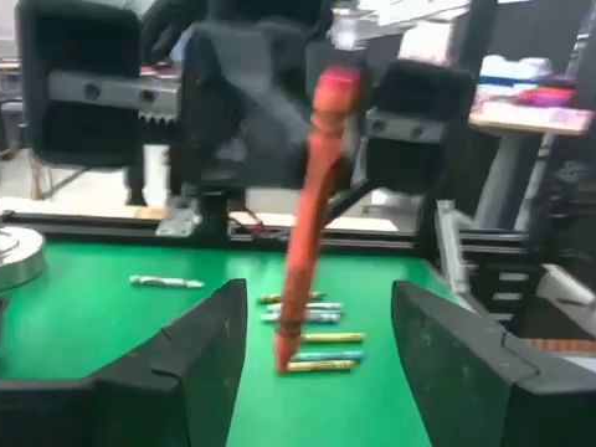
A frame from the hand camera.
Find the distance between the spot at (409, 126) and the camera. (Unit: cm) roughly 19.0 centimeters
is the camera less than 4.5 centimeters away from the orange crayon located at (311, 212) no
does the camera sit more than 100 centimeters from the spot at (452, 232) no
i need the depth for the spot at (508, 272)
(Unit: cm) roughly 71.7 centimeters
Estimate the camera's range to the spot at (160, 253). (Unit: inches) roughly 23.5 inches
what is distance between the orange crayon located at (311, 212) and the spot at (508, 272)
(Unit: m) roughly 0.722 meters
